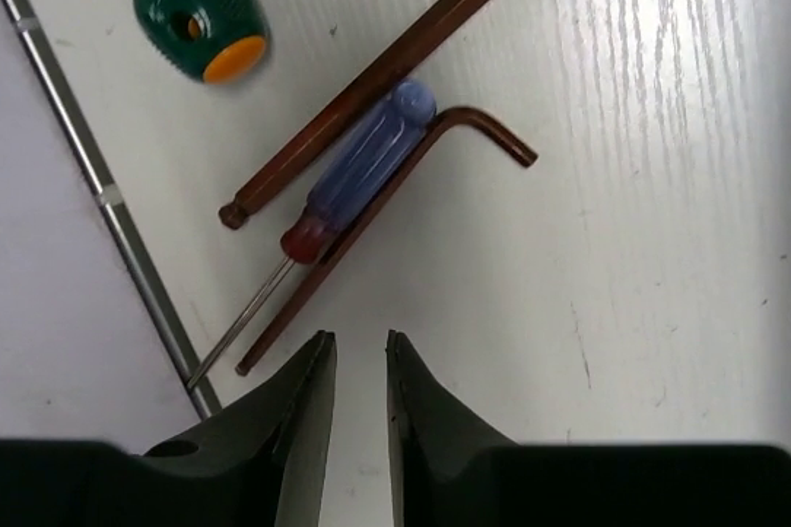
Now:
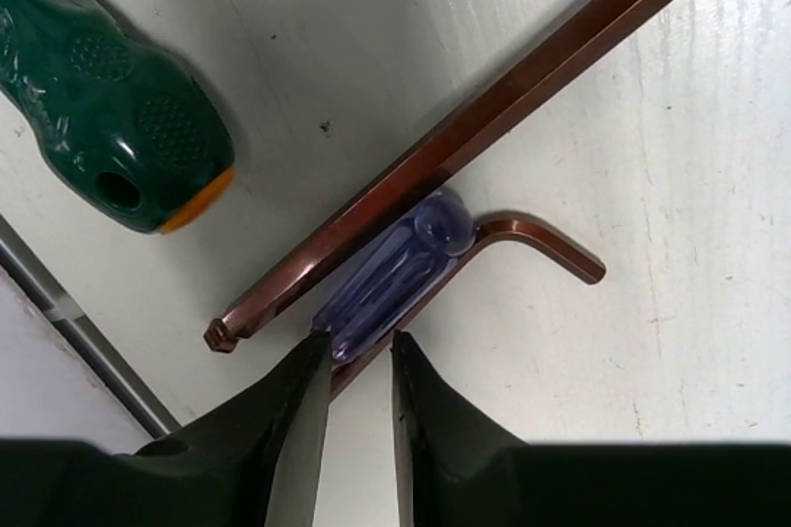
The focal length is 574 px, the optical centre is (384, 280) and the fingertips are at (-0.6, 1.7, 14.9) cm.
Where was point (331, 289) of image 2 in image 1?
[325, 164]
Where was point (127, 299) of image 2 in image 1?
[161, 178]
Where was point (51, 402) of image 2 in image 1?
[78, 287]
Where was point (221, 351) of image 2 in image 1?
[230, 226]
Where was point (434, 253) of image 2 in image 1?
[405, 118]
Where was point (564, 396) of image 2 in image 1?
[511, 290]
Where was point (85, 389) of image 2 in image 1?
[110, 269]
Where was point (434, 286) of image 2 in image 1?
[403, 157]
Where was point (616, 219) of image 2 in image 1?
[545, 115]
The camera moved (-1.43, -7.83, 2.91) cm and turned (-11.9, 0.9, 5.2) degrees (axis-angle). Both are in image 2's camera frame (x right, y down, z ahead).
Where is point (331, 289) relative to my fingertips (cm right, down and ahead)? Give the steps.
Same point in image 1: (325, 164)
Lens distortion: small
Without the rotation = (325, 164) rotated by (11.9, -0.9, -5.2) degrees = (295, 39)
Shift in y = 39 - 289 = -250 px
Pixels from centre = 39 - 280 = -241 px
Depth = (focal length · move down - pixels from centre · move ahead) / shift = (574 · (-7.83) - (-241) · 2.91) / (-250) = (-4494.42 - (-701.31)) / (-250) = -3793.11 / (-250) = 15.2 cm
Right of the camera = (x - centre x) · depth / focal length = (331 - 384) · 15.2 / 574 = -1.4 cm
Down from the camera = (y - centre y) · depth / focal length = (289 - 280) · 15.2 / 574 = 0.2 cm
From the fingertips = (right, down, depth) - fingertips = (-1.4, 0.2, 15.2) - (-0.6, 1.7, 14.9) = (-0.8, -1.5, 0.3) cm
Would the fingertips close on that exact spot? maybe
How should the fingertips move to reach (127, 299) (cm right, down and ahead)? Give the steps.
Same point in image 1: (161, 178)
Lens distortion: small
Without the rotation = (161, 178) rotated by (11.9, -0.9, -5.2) degrees = (123, 71)
Shift in y = 71 - 299 = -228 px
Pixels from centre = 71 - 280 = -209 px
Depth = (focal length · move down - pixels from centre · move ahead) / shift = (574 · (-7.83) - (-209) · 2.91) / (-228) = (-4494.42 - (-608.19)) / (-228) = -3886.23 / (-228) = 17.0 cm
Right of the camera = (x - centre x) · depth / focal length = (127 - 384) · 17.0 / 574 = -7.6 cm
Down from the camera = (y - centre y) · depth / focal length = (299 - 280) · 17.0 / 574 = 0.6 cm
From the fingertips = (right, down, depth) - fingertips = (-7.6, 0.6, 17.0) - (-0.6, 1.7, 14.9) = (-7.0, -1.1, 2.1) cm
Would the fingertips close on that exact spot? no
